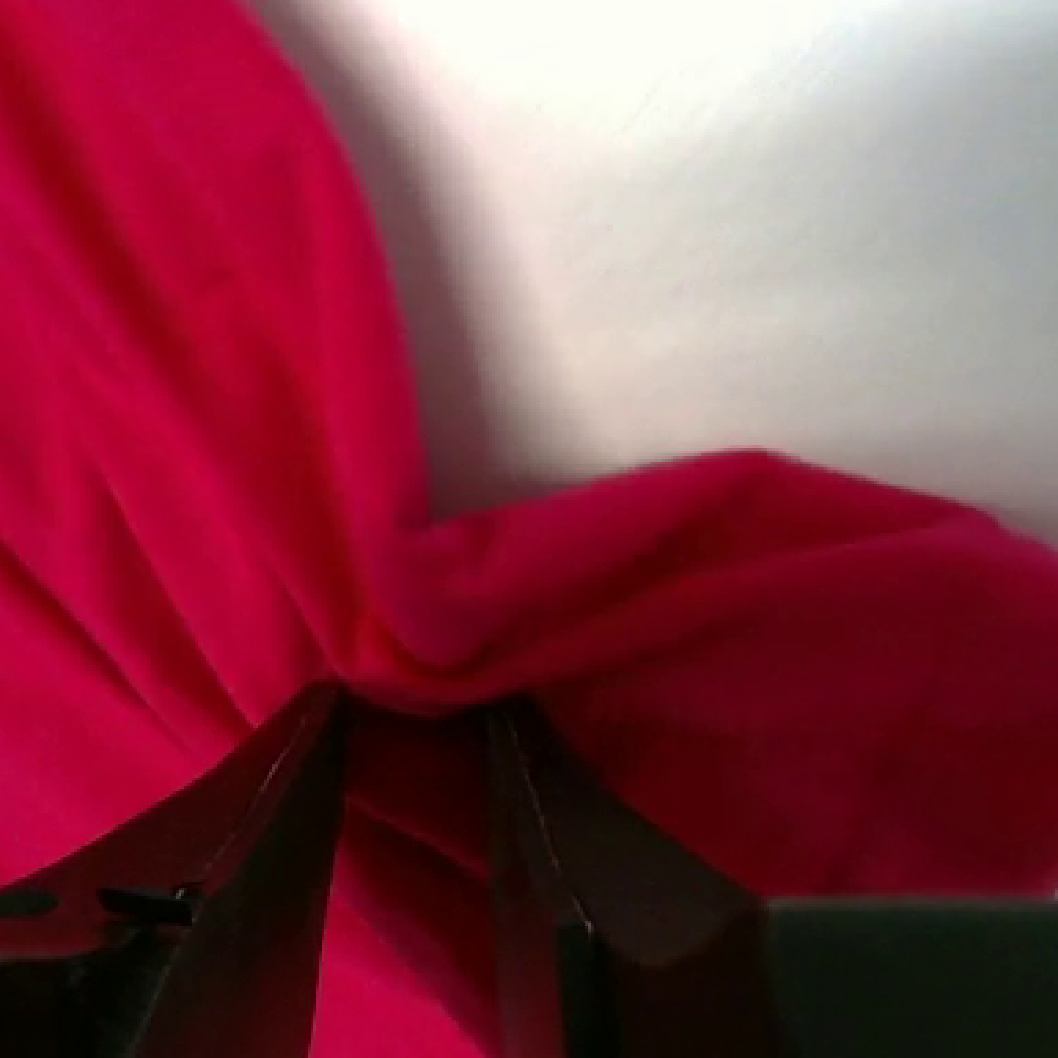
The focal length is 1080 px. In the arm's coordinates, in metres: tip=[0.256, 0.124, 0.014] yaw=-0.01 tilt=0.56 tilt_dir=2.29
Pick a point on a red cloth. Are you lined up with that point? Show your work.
Red cloth: at (4, 454)
Going straight down, the gripper lands at: (414, 713)
Gap right in the image ≈ -0.061 m
Gap up in the image ≈ 0.030 m
Image right, in the arm's axes = (cos(yaw), sin(yaw)) = (cos(-0.01), sin(-0.01)) = (1.000, -0.010)
Image up, in the arm's axes = (-sin(yaw), cos(yaw)) = (0.010, 1.000)
Move = gap right × image right + gap up × image up = -0.061 × (1.000, -0.010) + 0.030 × (0.010, 1.000) = (-0.061, 0.031) m
Goal = tip + move = (0.256, 0.124) + (-0.061, 0.031) = (0.195, 0.155) m
Distance to move = √((-0.061)² + 0.031²) = 0.068 m
Lined up (within 0.02 m)? 0.068 ≥ 0.02, so no
